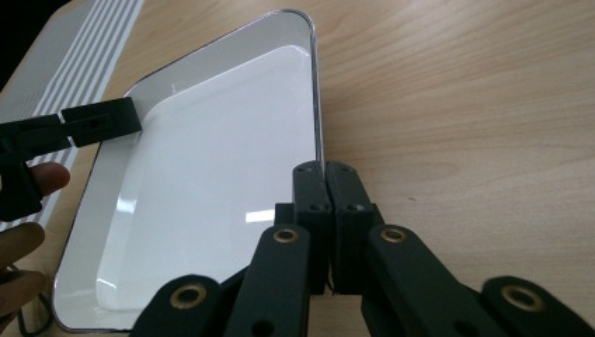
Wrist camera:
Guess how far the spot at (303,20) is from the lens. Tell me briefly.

6.4 in.

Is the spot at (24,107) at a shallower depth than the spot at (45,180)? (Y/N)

N

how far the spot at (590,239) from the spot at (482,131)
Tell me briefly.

Around 2.2 in.

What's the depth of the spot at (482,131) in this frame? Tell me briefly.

About 5.5 in from the camera.

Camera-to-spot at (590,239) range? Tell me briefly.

About 4.2 in from the camera.

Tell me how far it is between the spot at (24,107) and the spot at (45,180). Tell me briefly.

Around 14.9 in.

